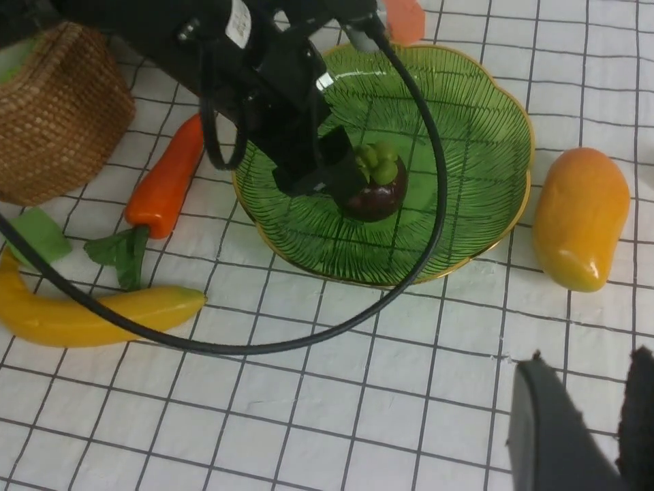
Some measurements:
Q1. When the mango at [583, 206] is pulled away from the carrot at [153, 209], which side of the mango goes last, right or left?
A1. Left

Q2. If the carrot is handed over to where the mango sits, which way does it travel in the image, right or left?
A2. Right

